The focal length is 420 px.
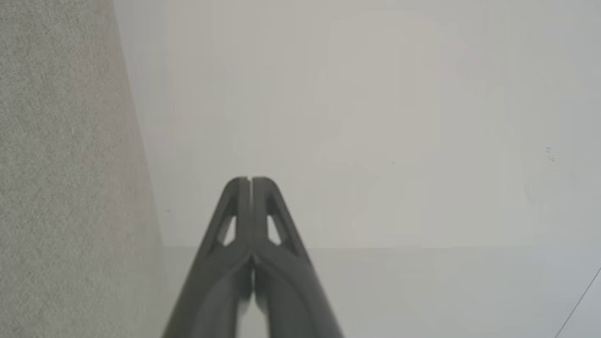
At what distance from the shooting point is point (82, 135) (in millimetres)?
280

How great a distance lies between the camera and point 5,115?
0.189m

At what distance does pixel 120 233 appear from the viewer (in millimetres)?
354

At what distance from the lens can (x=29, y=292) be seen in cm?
21.2

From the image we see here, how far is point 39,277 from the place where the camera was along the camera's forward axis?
0.725ft

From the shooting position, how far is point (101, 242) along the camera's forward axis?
30.8cm
